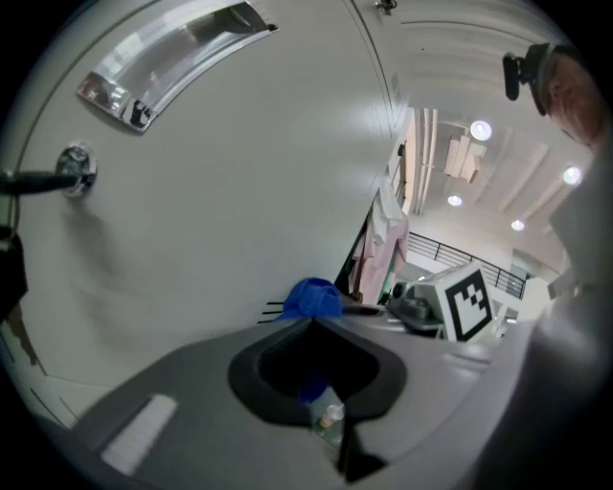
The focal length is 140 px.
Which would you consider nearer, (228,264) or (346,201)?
(228,264)

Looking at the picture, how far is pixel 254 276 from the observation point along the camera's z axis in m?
0.103

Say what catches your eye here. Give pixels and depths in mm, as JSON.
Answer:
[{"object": "cloth", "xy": [311, 298], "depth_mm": 125}]

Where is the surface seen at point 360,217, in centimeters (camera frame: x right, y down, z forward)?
(8.0, -4.3, 21.5)

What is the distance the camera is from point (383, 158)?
0.692ft

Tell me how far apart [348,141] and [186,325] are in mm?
209

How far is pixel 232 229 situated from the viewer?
0.079 meters

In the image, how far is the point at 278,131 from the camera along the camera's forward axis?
2.95 inches

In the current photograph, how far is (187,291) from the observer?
0.068m

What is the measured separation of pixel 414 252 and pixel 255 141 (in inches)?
265.32

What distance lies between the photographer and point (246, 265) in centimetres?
9.5

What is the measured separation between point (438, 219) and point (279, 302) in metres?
7.129

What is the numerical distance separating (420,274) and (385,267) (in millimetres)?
6168

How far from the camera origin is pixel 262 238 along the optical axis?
3.85 inches

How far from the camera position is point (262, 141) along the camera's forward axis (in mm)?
71

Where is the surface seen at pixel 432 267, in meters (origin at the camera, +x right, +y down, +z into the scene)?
(4.776, 0.868, 4.560)

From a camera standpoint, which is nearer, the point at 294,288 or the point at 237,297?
the point at 237,297

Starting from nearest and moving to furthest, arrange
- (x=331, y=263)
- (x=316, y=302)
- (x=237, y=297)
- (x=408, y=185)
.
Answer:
(x=237, y=297) < (x=316, y=302) < (x=331, y=263) < (x=408, y=185)
